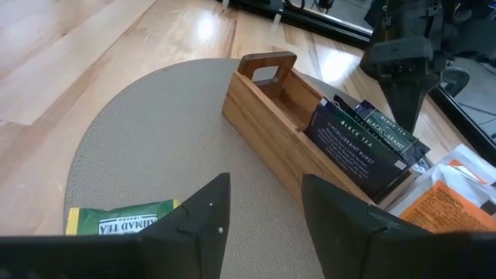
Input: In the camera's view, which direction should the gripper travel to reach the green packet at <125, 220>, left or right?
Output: Left
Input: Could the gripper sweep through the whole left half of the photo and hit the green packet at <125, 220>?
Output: Yes
